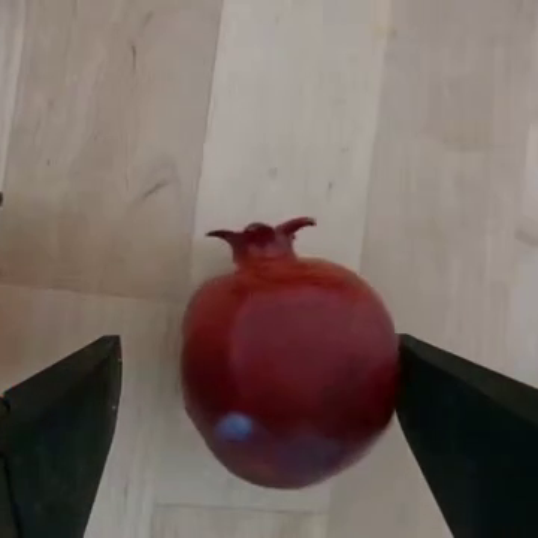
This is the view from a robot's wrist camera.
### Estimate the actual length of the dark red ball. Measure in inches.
I'd put the dark red ball at 2.5 inches.

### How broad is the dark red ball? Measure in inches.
Approximately 1.7 inches.

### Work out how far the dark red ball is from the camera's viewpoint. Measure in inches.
Its depth is about 3.6 inches.

